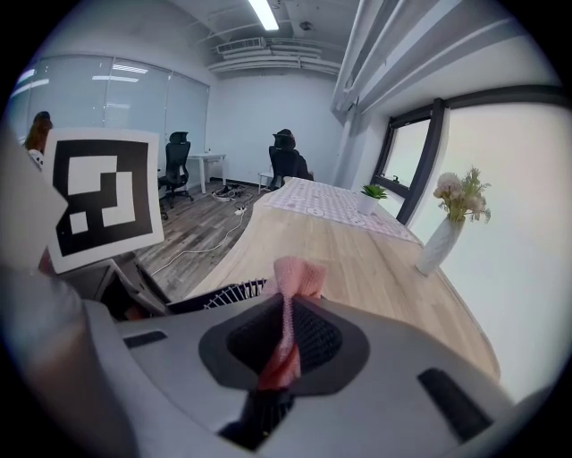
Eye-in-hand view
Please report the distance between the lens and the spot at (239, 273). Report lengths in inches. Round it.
Its depth is about 9 in.
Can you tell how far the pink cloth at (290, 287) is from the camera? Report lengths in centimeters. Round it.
Looks like 11 cm.
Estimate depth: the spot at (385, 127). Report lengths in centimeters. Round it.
It's 140 cm away.
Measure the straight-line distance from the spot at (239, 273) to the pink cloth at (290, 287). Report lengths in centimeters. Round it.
Roughly 17 cm in a straight line.
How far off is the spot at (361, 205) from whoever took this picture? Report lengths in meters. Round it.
Its depth is about 0.63 m.
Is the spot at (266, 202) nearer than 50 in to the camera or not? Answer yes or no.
yes
